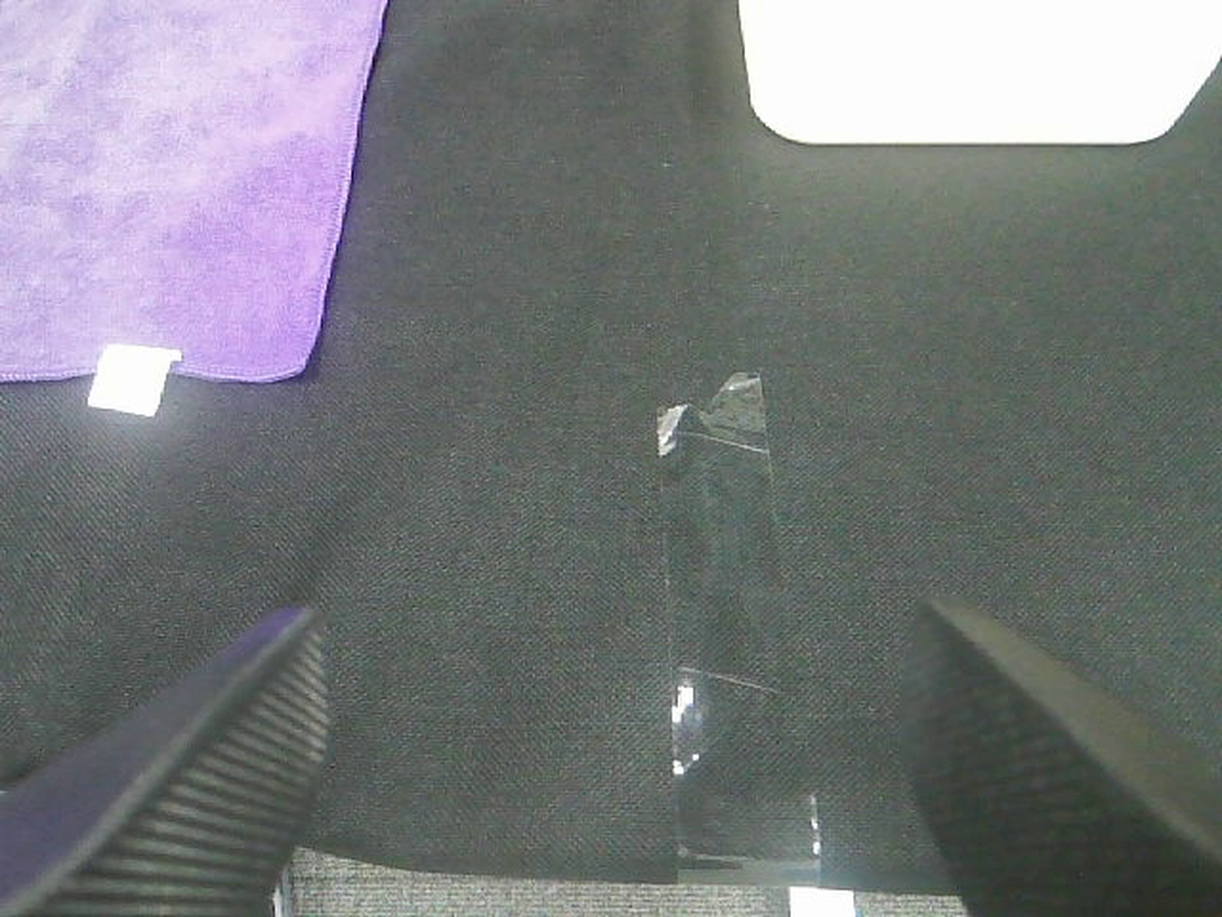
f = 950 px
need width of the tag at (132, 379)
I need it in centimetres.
I'd say 2.8 centimetres.
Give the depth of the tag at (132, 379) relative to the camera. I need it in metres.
I'd estimate 0.383 metres.
